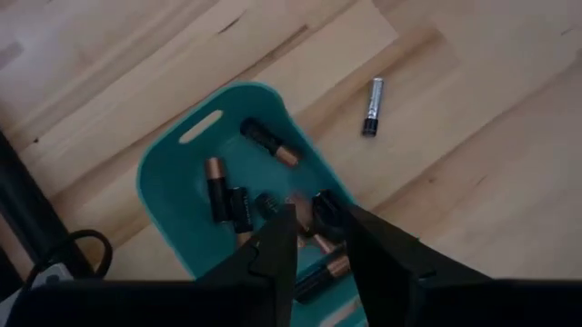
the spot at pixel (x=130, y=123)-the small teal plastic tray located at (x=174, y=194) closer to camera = small teal plastic tray located at (x=174, y=194)
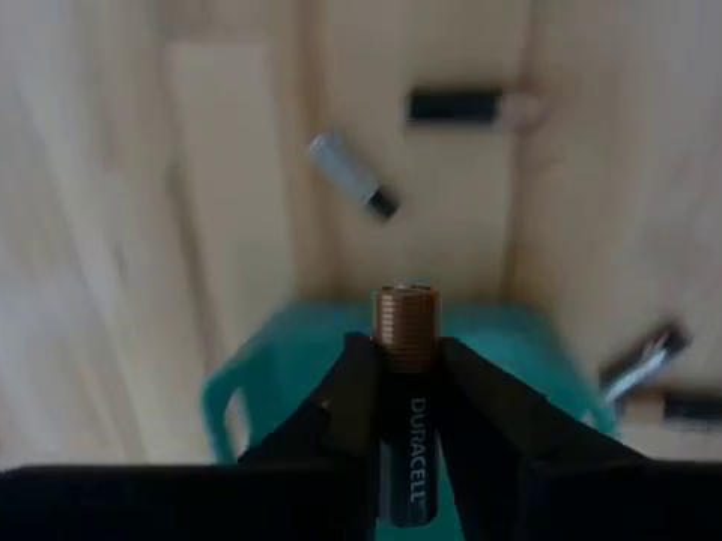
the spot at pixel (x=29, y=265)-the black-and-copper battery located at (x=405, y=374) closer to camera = black-and-copper battery located at (x=405, y=374)
